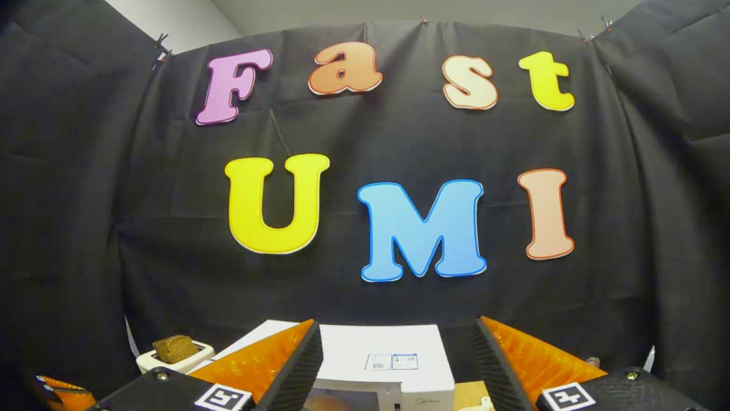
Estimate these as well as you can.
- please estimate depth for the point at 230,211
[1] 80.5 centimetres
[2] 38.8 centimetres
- 1
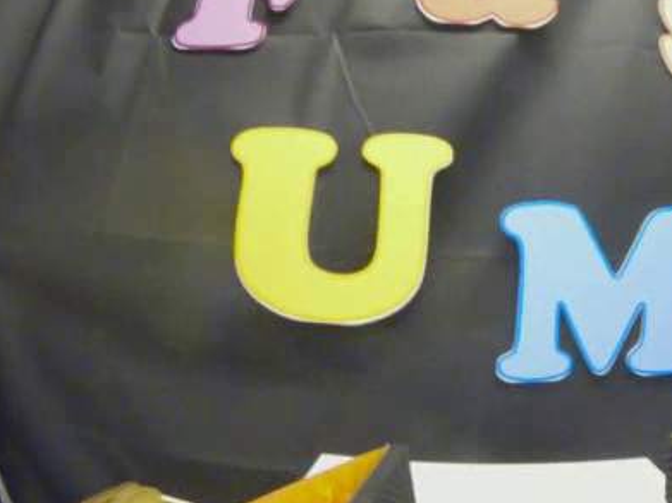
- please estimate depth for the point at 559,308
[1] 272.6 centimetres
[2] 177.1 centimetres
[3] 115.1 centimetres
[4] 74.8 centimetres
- 4
